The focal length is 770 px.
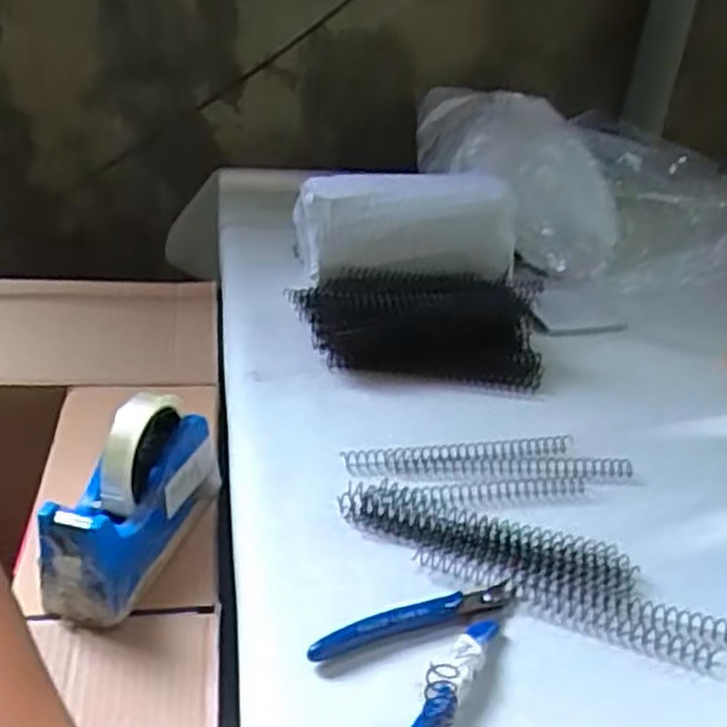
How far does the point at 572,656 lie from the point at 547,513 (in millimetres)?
100

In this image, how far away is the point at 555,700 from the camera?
0.38m

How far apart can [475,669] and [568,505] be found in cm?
15.5

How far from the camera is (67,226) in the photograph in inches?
42.32

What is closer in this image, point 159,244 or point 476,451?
point 476,451

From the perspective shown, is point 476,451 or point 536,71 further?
point 536,71

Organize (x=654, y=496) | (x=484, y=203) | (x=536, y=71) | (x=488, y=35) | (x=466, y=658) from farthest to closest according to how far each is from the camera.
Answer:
(x=536, y=71) → (x=488, y=35) → (x=484, y=203) → (x=654, y=496) → (x=466, y=658)

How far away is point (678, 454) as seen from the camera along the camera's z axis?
21.30 inches

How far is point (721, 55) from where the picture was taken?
1105 millimetres

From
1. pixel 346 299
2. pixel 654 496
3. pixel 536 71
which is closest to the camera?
pixel 654 496

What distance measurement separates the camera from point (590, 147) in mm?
680

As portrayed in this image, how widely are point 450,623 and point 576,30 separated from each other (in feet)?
3.23

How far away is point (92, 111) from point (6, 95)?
0.13 m

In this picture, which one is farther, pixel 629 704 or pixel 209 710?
pixel 209 710

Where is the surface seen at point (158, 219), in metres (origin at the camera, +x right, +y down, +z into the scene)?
(-0.279, -0.196, 1.051)

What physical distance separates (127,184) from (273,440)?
0.62 meters

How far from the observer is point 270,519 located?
0.46 m

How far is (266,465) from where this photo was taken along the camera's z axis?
503 mm

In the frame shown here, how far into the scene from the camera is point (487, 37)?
1060 mm

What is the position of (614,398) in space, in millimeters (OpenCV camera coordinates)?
(198, 28, 609)

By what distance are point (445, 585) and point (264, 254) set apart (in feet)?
1.45

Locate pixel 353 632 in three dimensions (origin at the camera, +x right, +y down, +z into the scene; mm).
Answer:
(-5, 132, 381)

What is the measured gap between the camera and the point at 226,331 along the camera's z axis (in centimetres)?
65.1
